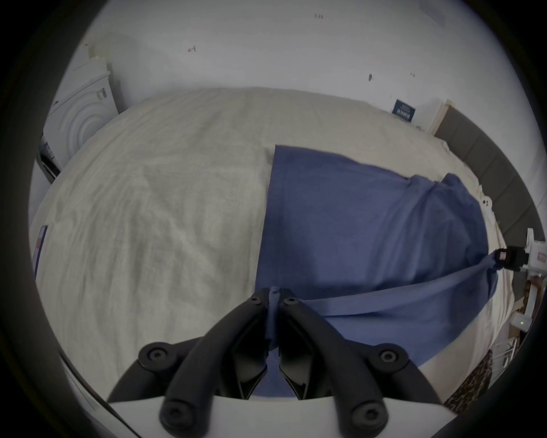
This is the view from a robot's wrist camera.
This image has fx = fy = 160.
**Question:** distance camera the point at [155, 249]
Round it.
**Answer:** 15 centimeters

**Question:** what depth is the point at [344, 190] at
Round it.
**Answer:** 22 centimeters

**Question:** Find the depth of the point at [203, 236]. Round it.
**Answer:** 17 centimeters

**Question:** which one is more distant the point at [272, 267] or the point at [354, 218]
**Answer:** The point at [354, 218]

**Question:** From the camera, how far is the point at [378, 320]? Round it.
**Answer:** 12 centimeters

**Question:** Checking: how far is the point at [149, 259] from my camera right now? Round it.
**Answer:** 14 centimeters

